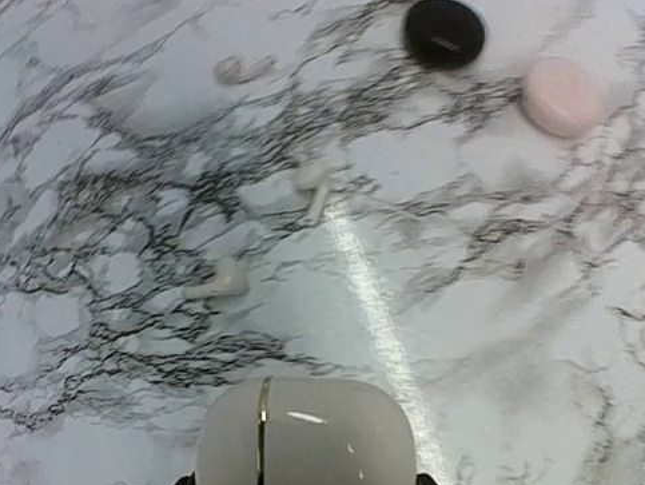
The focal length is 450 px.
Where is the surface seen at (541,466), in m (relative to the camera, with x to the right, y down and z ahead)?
(0.102, 0.102, 0.174)

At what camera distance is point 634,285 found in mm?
197

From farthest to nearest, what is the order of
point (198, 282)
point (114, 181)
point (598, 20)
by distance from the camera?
point (598, 20) > point (114, 181) > point (198, 282)

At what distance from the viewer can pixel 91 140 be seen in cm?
24.0

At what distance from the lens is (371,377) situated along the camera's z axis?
0.192 m

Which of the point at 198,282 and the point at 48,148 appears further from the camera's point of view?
the point at 48,148

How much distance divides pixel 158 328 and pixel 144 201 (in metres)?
0.068

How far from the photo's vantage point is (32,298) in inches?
8.33

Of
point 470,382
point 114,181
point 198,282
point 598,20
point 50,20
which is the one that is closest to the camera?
point 470,382

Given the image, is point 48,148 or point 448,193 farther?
point 48,148

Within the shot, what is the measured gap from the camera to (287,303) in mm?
204

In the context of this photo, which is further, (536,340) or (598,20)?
(598,20)

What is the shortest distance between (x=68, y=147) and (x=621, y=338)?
0.325m

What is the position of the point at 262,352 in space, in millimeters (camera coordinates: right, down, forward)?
(-27, 49, 198)

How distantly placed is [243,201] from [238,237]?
1.9 centimetres

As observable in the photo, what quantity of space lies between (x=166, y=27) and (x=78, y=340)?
20.3 cm

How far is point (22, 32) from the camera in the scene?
0.923ft

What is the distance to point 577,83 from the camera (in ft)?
0.692

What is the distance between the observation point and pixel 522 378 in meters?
0.187

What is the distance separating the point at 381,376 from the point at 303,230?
0.077 metres

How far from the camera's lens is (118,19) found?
27.2 cm

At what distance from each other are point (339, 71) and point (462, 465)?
212 mm

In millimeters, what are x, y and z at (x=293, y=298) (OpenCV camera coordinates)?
(-13, 26, 205)
